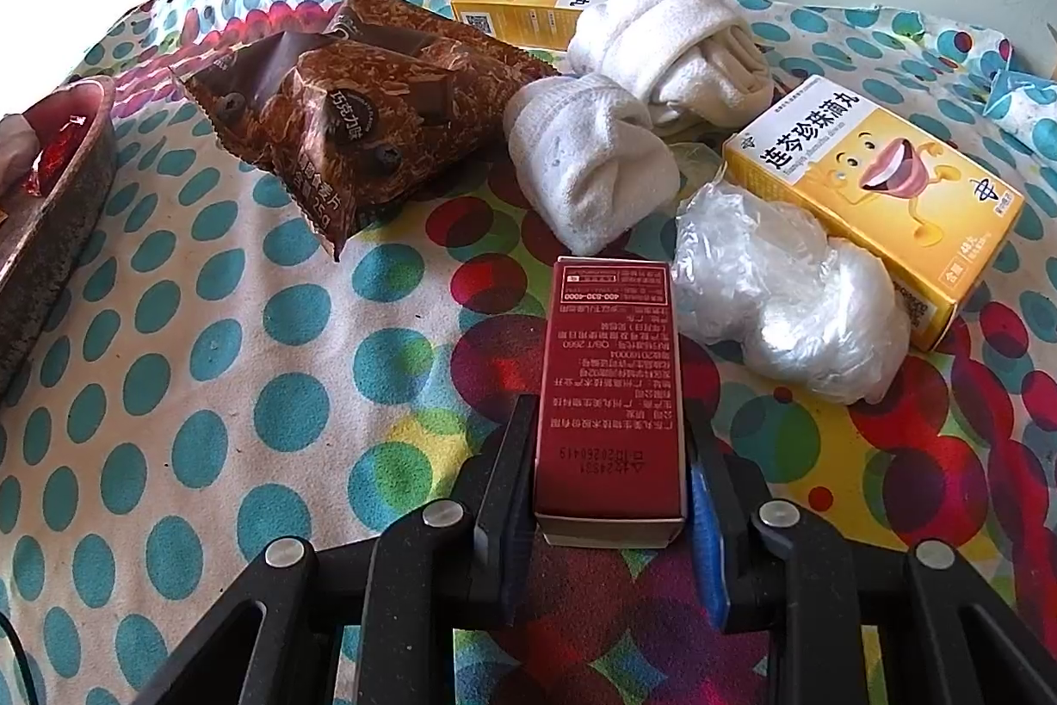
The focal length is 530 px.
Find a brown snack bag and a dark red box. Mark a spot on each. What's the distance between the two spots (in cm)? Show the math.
Brown snack bag: pixel (353, 113), depth ≈ 13.4 cm
Dark red box: pixel (611, 442), depth ≈ 9.7 cm
Gap in the image plane ≈ 10.8 cm
Depth gap = 13.4 − 9.7 = 3.7 cm
Total distance = √(gap in the image plane² + depth gap²) = √(10.8² + 3.7²) = 11.4 cm
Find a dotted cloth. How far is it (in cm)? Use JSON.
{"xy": [219, 388], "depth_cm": 12.8}
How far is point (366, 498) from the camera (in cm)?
11.3
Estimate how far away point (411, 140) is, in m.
0.154
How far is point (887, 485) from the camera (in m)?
0.116
